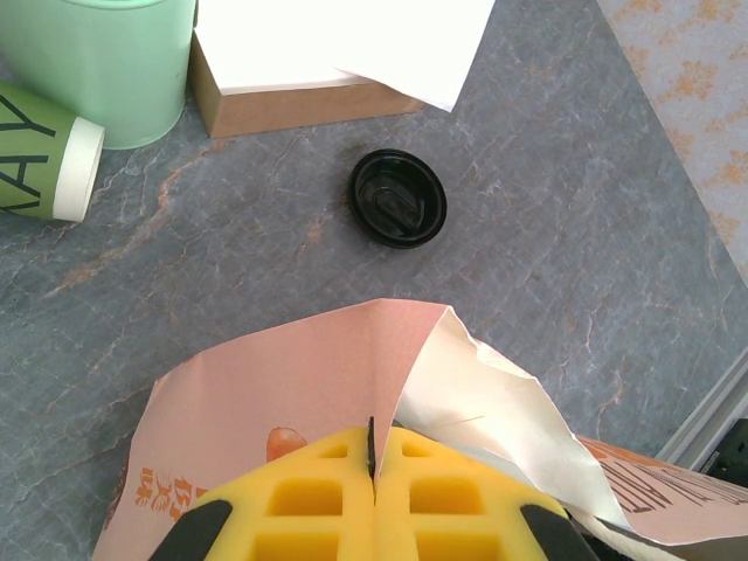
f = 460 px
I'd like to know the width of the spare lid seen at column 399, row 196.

roughly 8.9 centimeters

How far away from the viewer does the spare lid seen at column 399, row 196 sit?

roughly 41.1 centimeters

